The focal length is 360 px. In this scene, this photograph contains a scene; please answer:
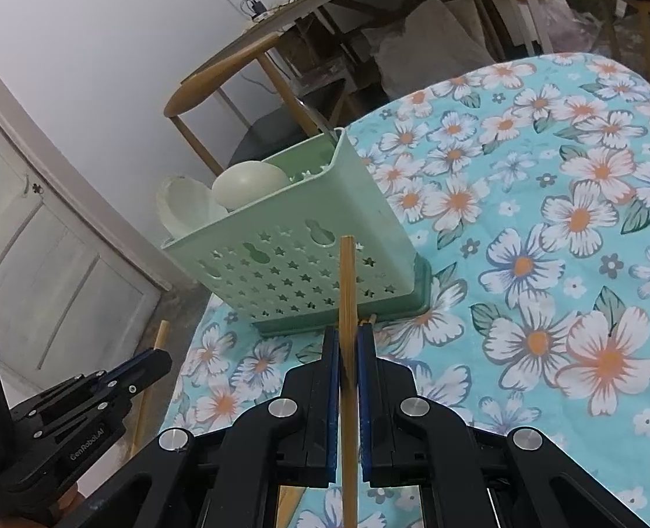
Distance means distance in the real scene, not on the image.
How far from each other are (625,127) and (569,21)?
1370mm

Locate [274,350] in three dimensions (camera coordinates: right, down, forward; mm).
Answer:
(-48, 82, 333)

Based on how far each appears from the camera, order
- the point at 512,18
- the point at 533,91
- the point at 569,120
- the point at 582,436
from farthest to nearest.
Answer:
the point at 512,18 → the point at 533,91 → the point at 569,120 → the point at 582,436

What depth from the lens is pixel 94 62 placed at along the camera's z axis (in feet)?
4.039

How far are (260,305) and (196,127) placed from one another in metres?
1.742

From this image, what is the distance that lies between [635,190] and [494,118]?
19.9cm

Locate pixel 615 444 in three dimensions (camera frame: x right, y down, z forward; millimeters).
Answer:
(153, 101, 126)

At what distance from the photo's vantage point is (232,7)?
200.0cm

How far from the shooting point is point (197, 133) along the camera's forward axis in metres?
1.754

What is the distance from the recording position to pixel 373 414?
7.7 centimetres

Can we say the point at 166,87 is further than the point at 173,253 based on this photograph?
Yes

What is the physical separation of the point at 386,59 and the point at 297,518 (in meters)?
1.411

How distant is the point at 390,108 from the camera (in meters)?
0.452

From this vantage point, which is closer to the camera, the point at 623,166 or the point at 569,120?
the point at 623,166

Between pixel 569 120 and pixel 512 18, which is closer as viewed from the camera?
pixel 569 120

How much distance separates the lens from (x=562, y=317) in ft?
0.628

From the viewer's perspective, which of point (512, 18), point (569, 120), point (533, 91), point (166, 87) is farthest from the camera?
point (166, 87)

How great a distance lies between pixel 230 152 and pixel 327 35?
2.873 feet

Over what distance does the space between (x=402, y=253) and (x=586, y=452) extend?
7.26 inches

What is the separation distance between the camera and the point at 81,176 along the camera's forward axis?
1226 mm

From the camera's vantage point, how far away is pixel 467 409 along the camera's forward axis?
198mm

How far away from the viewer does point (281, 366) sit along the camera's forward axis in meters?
0.315

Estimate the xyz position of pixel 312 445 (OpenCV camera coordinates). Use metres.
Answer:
(-0.003, 0.039, 0.071)
